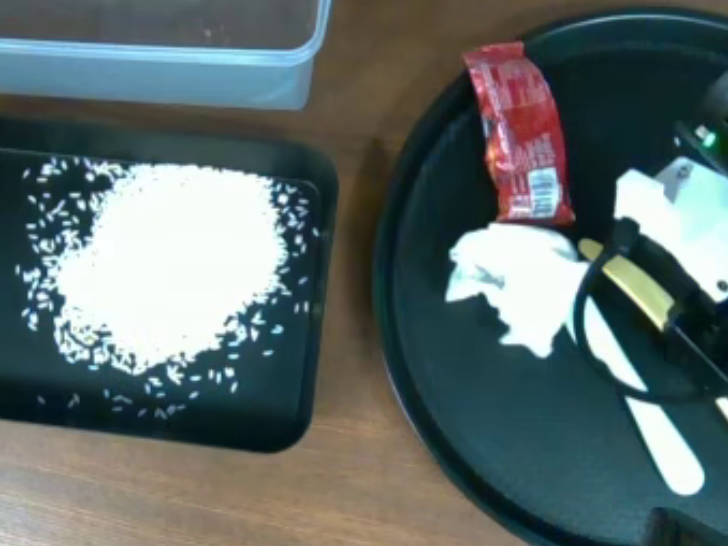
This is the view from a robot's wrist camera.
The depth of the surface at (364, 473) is 433mm.
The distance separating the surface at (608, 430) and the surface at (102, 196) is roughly 360mm.
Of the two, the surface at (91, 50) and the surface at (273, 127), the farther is the surface at (273, 127).
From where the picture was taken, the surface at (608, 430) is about 447mm away.
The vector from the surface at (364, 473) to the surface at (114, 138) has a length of 269mm.
